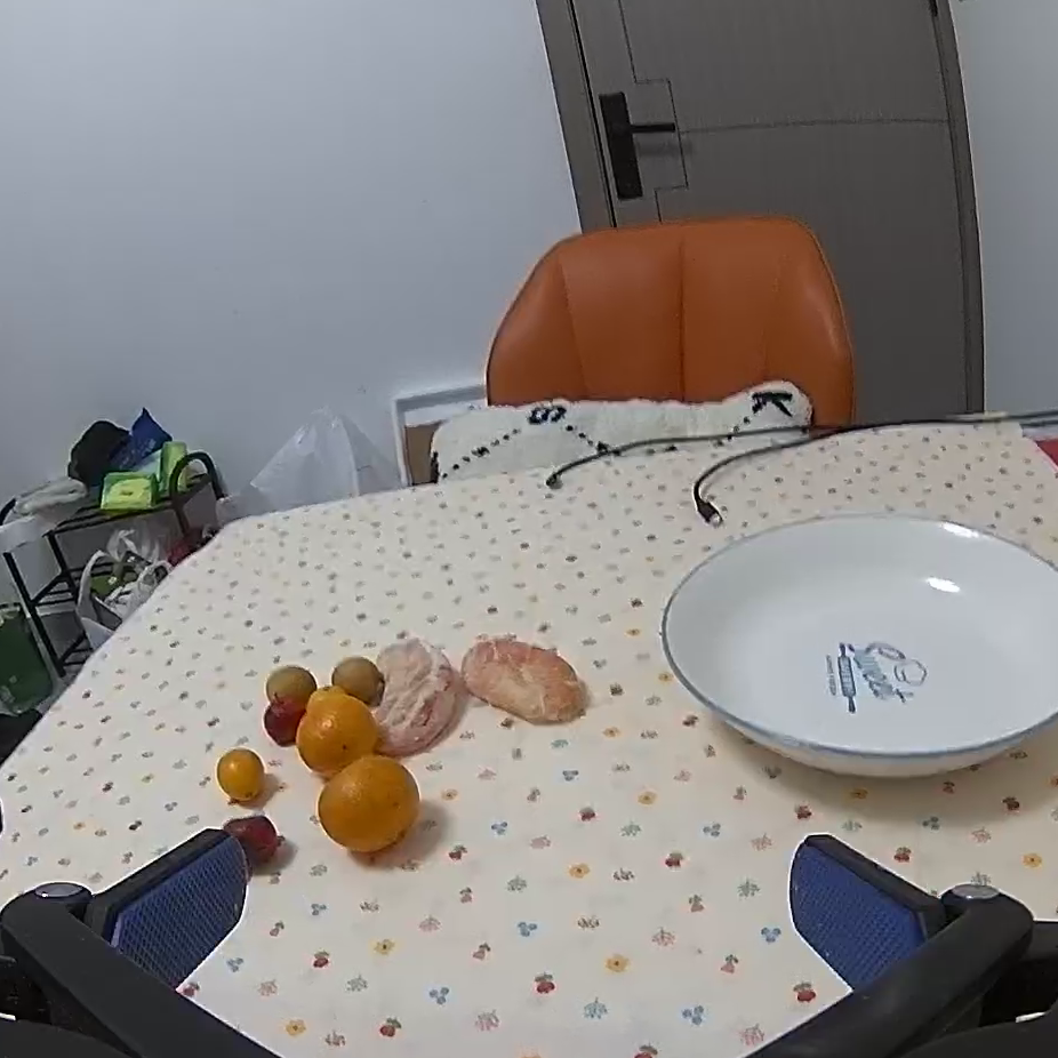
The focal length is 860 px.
1. On the image's horizontal axis, does the orange at (371, 800) fall left or right of the plate at (873, 646)?
Left.
2. Is the orange at (371, 800) too wide to fit in a gripper that opens to 91mm? Yes or no?
No.
